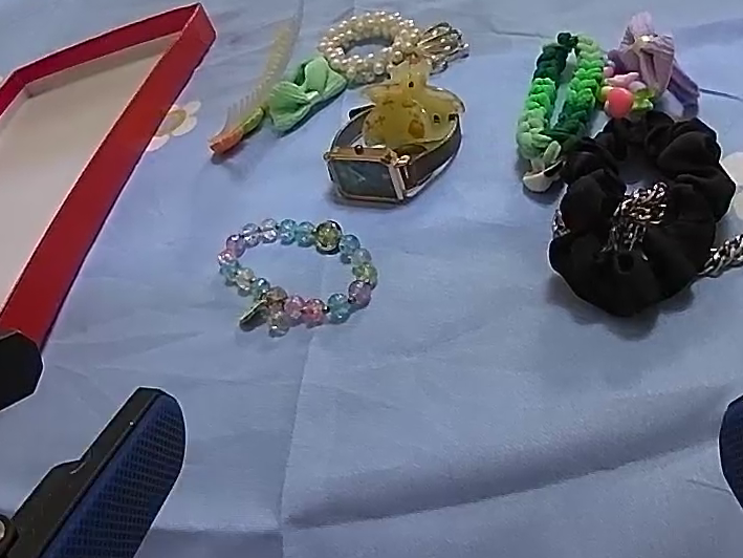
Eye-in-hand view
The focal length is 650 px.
Since the comb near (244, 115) won't move, the black scrunchie must go to the left in the image to meet it.
Vertical direction of the comb from the black scrunchie in the frame: up
toward the black scrunchie, the camera-relative depth direction for the comb: closer
